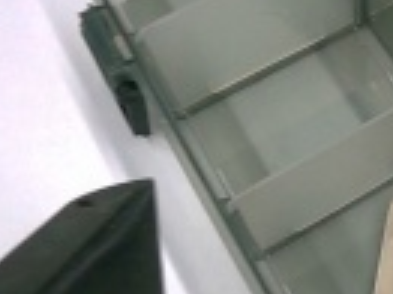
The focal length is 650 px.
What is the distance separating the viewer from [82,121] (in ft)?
0.676

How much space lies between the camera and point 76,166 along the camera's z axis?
0.201 meters

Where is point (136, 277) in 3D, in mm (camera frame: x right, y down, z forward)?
(-8, 18, 91)

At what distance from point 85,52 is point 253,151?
6.4 centimetres

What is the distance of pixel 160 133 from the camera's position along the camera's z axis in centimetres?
19.8

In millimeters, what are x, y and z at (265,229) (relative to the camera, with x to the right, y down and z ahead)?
(17, 20, 159)

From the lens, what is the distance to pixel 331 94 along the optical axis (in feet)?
0.622

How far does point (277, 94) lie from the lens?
194mm

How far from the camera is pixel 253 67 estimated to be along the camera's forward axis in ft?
0.631

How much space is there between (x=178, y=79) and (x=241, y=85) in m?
0.023

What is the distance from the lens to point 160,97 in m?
0.155

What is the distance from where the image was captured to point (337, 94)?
0.189 meters

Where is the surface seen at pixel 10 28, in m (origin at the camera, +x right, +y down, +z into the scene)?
(-0.056, -0.037, 0.226)

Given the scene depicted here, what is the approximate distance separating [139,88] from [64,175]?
0.138 feet

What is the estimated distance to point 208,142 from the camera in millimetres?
192
